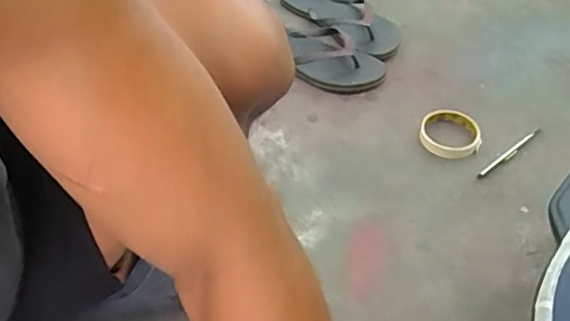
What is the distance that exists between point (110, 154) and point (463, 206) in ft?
2.00

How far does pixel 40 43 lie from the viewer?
22.5 cm

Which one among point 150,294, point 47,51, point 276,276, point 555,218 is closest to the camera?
point 47,51

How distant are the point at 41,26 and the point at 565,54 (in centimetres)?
95.1

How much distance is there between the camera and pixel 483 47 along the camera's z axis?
102.7 centimetres

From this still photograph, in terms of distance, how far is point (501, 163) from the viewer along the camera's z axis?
2.691 ft

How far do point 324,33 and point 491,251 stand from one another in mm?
472

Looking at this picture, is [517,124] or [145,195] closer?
[145,195]

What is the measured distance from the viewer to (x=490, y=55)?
101.2 cm

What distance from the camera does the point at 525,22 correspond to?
1.07 meters

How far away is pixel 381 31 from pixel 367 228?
0.41 m

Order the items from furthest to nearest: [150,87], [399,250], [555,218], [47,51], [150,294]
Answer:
[399,250], [150,294], [555,218], [150,87], [47,51]

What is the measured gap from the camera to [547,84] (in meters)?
0.95

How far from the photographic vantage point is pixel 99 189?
0.871 ft

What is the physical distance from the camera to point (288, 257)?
0.32 m

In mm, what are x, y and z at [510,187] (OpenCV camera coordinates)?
(305, 36, 789)

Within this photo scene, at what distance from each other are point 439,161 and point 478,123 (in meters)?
0.10

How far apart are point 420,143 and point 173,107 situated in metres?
0.62

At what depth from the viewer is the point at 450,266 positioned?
2.363ft

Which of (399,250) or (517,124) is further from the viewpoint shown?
(517,124)

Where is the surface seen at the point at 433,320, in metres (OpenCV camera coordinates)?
(0.171, 0.184, 0.670)

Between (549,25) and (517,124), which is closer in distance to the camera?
(517,124)

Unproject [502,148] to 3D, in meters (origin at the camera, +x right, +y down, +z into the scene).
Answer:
(0.312, -0.017, 0.834)
